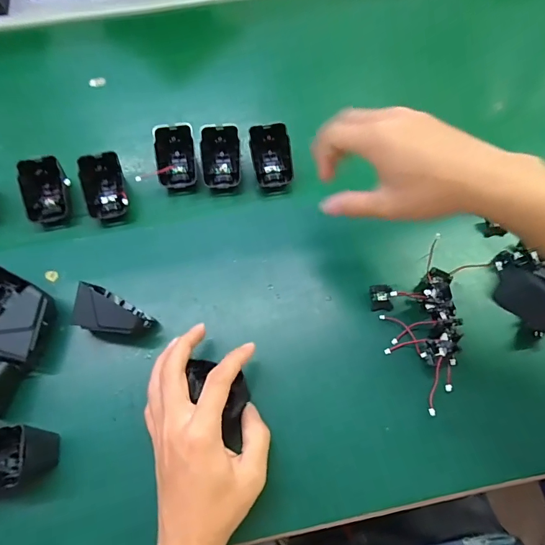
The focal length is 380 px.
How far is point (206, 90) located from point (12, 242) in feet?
2.288

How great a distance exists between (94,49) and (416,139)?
0.749 m

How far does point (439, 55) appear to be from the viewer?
0.903 m

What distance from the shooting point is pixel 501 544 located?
0.388m

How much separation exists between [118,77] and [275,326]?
2.373 ft

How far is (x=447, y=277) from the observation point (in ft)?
1.146

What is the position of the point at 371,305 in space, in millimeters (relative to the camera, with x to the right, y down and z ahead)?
(95, 31, 367)

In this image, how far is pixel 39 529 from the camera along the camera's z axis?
0.985 ft

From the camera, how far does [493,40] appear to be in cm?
81.6

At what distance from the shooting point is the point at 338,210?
31.3cm

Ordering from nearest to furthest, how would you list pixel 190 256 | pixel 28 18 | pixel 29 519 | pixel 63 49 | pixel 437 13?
pixel 29 519
pixel 190 256
pixel 28 18
pixel 63 49
pixel 437 13

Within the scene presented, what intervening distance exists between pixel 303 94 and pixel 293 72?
0.064 meters

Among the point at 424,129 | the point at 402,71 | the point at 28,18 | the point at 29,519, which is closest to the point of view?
the point at 424,129

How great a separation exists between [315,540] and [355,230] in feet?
1.100

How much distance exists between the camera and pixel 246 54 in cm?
93.9

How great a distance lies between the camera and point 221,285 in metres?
0.381

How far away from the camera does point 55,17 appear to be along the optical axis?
0.625 meters

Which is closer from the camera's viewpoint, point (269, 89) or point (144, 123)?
point (144, 123)

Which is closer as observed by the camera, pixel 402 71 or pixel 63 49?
pixel 63 49

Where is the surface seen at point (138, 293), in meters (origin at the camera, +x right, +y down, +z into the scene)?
(-0.132, 0.021, 0.375)

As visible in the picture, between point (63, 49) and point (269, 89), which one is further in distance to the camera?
point (269, 89)

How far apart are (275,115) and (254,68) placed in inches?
5.18

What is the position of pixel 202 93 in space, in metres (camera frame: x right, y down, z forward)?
(-0.178, -0.455, 0.967)
